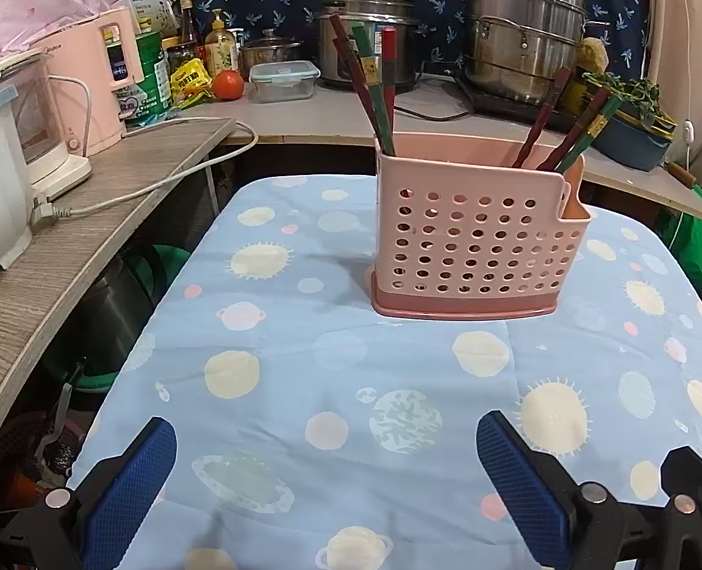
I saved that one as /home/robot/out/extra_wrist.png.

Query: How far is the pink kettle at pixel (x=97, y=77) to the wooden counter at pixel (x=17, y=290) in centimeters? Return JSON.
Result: {"answer_cm": 41.2}
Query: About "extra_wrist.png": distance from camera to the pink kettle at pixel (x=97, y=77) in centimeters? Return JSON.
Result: {"answer_cm": 44.2}
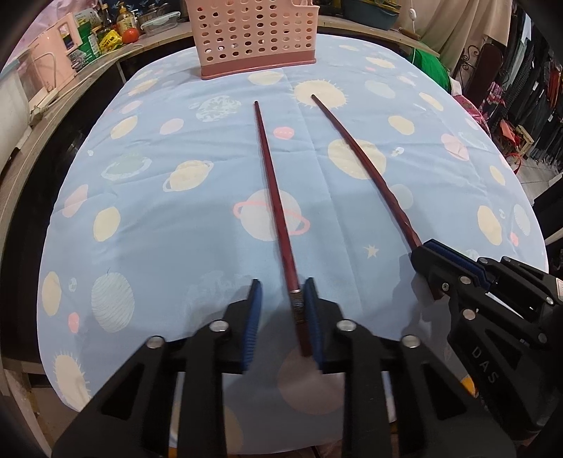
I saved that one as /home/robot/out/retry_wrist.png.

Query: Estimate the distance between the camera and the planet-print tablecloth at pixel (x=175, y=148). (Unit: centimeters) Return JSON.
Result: {"answer_cm": 18.2}
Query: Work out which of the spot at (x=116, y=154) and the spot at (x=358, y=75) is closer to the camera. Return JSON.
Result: {"answer": "spot at (x=116, y=154)"}
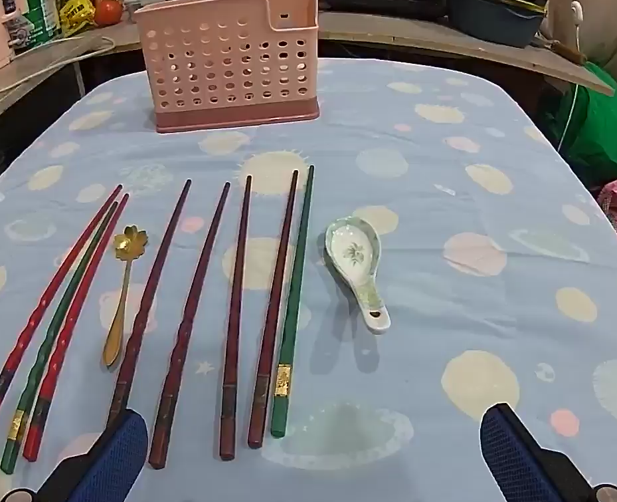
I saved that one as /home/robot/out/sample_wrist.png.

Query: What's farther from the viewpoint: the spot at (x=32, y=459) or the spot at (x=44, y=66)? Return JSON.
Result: {"answer": "spot at (x=44, y=66)"}
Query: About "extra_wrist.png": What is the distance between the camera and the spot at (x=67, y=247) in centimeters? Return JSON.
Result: {"answer_cm": 29.9}
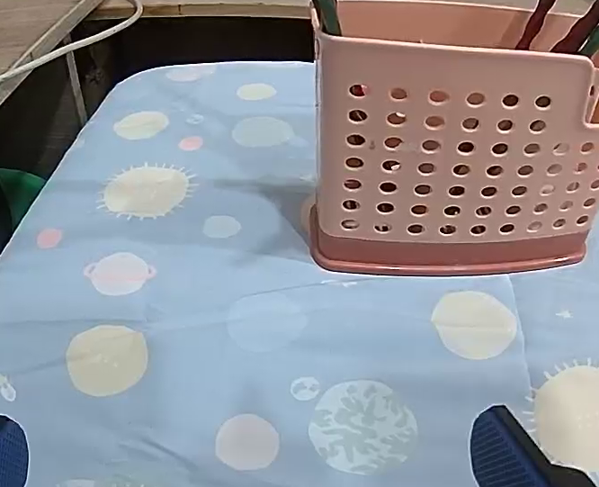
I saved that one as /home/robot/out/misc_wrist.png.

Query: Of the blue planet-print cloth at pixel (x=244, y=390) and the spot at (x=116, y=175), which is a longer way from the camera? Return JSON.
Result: {"answer": "spot at (x=116, y=175)"}
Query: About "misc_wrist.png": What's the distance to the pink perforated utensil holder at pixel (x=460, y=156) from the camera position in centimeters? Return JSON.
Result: {"answer_cm": 27.5}
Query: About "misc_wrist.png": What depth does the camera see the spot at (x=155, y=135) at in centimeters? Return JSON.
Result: {"answer_cm": 43.8}
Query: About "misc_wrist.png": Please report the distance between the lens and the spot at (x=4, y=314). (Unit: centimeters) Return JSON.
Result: {"answer_cm": 29.7}
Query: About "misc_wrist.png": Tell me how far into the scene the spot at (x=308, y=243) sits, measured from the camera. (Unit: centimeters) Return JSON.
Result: {"answer_cm": 34.8}
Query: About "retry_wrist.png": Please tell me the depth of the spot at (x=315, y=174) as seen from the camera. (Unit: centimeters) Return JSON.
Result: {"answer_cm": 16.5}
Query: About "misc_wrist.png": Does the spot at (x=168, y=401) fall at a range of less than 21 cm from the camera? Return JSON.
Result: {"answer": false}
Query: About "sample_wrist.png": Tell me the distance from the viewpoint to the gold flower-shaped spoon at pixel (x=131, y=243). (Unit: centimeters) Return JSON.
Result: {"answer_cm": 28.8}
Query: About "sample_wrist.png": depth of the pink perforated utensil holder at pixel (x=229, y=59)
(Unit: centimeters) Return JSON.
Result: {"answer_cm": 39.0}
